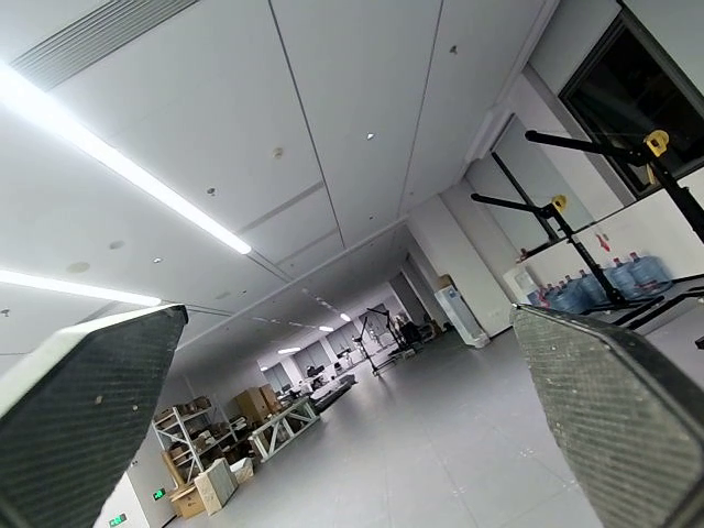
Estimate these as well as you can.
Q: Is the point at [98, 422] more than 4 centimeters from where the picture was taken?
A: Yes
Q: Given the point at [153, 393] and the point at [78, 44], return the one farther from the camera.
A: Given the point at [153, 393] and the point at [78, 44], the farther one from the lens is the point at [78, 44].
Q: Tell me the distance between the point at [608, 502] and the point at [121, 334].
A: The point at [121, 334] lies at a distance from the point at [608, 502] of about 11.0 centimeters.
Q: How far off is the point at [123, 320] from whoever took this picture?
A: The camera sees the point at [123, 320] at a depth of 7.4 centimeters.
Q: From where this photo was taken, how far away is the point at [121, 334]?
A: The distance from the camera to the point at [121, 334] is 7.4 centimeters.
